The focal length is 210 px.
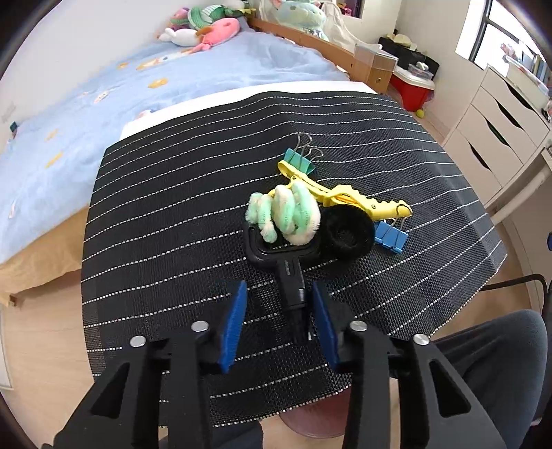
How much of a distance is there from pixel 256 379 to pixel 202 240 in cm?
9.7

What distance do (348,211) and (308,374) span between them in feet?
0.332

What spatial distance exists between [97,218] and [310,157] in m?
0.208

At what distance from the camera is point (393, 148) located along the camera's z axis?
0.195m

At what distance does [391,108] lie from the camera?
0.247 m

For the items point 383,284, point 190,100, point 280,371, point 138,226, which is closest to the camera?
point 280,371

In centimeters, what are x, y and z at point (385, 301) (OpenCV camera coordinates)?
(7.1, 5.0, 11.9)

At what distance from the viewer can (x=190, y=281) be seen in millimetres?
126

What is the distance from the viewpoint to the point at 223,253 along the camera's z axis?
13.6 centimetres

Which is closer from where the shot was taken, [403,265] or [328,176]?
[403,265]

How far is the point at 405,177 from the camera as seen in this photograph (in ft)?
0.573

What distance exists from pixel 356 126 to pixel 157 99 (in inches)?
16.59

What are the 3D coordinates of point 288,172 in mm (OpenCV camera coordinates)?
(10, -39, 158)

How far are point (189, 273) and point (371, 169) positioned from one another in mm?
173

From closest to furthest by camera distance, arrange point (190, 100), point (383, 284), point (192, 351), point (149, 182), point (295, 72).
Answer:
point (192, 351) → point (383, 284) → point (149, 182) → point (190, 100) → point (295, 72)

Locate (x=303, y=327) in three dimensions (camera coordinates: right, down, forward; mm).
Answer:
(15, 56, 106)

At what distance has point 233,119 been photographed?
210 mm

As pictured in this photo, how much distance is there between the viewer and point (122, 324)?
0.108 meters

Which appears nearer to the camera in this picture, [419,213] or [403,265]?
[403,265]

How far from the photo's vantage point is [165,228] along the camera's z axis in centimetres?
14.5

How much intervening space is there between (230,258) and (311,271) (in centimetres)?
5.3

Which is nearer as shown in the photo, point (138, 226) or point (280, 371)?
point (280, 371)

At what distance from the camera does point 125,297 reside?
11.8cm
